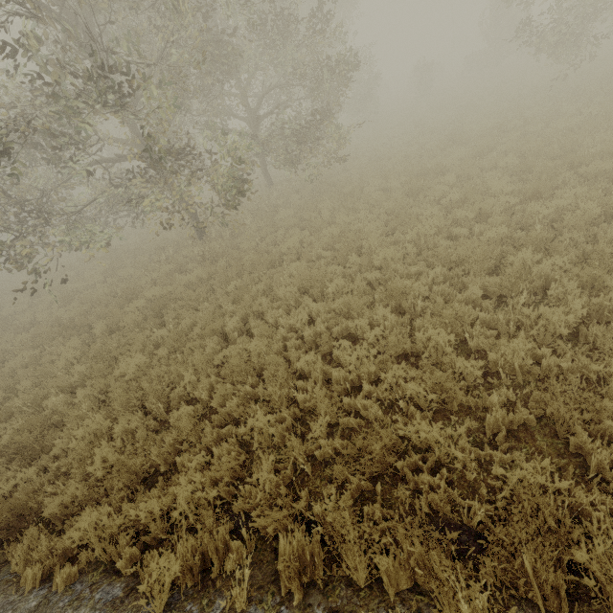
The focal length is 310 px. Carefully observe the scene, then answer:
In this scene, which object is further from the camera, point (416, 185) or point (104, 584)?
point (416, 185)

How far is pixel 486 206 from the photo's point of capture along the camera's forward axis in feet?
25.0

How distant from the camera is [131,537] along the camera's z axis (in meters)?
4.30

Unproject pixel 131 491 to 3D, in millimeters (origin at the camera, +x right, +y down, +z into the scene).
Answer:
(-2811, 2981, 4930)

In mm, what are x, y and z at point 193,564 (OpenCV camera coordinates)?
(-1295, 2971, 3527)

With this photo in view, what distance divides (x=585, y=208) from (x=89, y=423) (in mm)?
10344

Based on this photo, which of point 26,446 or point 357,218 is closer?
point 26,446

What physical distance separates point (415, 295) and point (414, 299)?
10 cm

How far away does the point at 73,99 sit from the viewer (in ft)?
20.5

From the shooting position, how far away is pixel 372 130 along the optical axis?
76.4 feet

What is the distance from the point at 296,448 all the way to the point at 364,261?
4735 mm

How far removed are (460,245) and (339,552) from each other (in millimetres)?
6361

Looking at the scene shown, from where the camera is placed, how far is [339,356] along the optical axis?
5613 millimetres

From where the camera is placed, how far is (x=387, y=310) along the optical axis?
5.86 m

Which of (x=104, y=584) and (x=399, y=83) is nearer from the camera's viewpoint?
(x=104, y=584)

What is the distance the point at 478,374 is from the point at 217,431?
4.07 metres

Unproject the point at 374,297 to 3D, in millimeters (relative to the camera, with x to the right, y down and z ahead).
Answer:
(1541, -208, 6996)

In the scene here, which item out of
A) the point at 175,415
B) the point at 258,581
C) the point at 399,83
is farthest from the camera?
the point at 399,83

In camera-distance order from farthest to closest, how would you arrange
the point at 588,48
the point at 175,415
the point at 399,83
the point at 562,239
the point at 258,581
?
the point at 399,83, the point at 588,48, the point at 562,239, the point at 175,415, the point at 258,581

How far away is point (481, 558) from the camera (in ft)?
9.05

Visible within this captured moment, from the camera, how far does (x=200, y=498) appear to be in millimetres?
4105

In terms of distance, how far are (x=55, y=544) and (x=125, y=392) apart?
2688 mm
